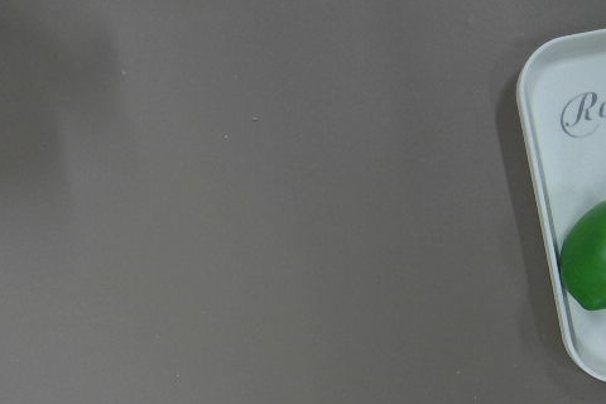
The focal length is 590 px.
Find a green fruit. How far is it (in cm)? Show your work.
Position in the image: (592, 255)
Edges: (592, 208), (592, 309)
Size in pixels = 309 − 208 = 101 px
Actual size ≈ 6.1 cm
Distance = focal length × actual size / size in pixels = 590 × 6.1 / 101 = 35.6 cm
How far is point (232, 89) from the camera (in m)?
0.381
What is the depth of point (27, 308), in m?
0.382
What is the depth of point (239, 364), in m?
0.380
